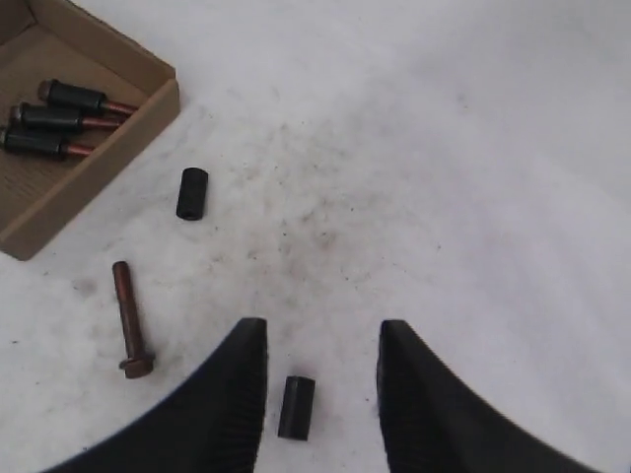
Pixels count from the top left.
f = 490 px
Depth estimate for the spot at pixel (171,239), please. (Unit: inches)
Roughly 13.0 in.

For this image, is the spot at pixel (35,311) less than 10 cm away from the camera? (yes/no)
No

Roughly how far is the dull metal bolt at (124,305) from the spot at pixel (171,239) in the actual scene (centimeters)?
Somewhere around 5.3 cm.

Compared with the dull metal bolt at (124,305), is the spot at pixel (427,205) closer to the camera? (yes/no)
No

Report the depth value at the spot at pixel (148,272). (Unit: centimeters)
Estimated at 31.8 cm.

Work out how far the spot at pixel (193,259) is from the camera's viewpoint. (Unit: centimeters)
32.6 cm, roughly.

